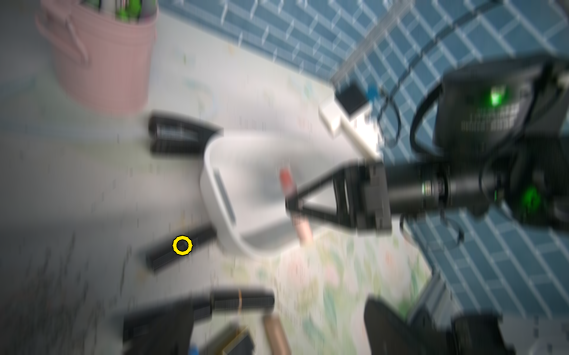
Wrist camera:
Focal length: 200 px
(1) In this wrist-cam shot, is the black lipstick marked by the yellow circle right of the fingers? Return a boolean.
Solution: false
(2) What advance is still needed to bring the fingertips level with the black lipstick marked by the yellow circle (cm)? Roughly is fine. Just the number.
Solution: 11
